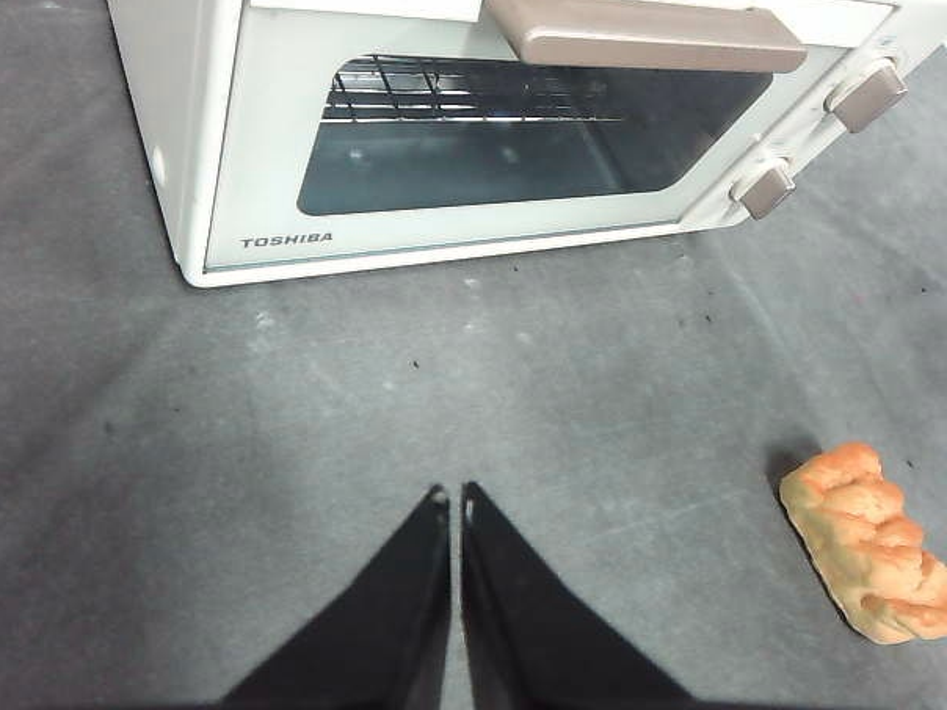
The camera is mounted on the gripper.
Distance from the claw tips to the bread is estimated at 32.4cm.
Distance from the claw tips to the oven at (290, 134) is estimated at 16.7cm.
